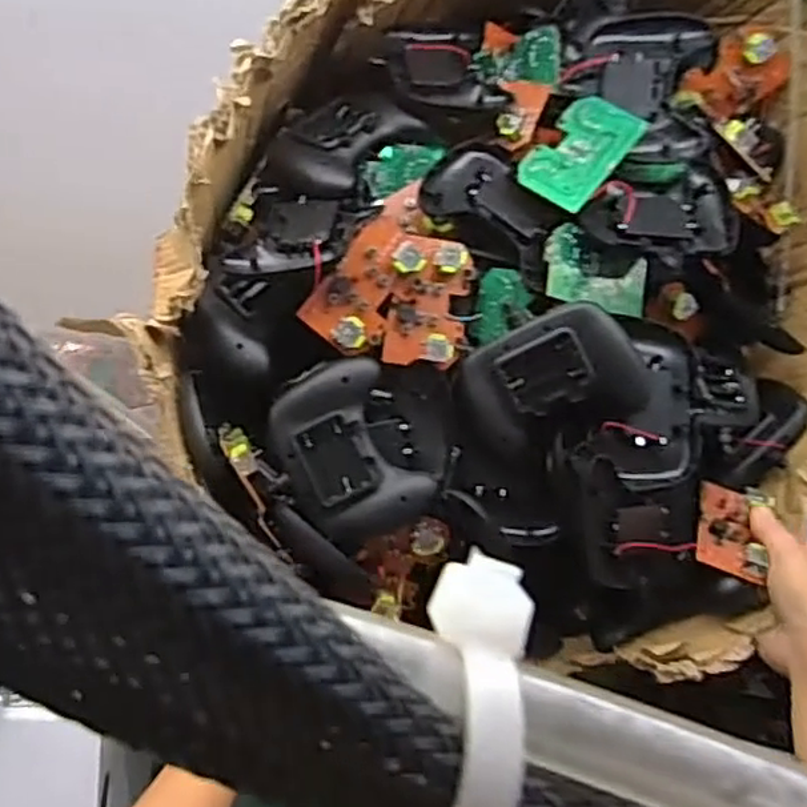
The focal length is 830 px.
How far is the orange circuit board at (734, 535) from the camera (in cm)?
60.7
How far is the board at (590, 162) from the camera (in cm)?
60.0
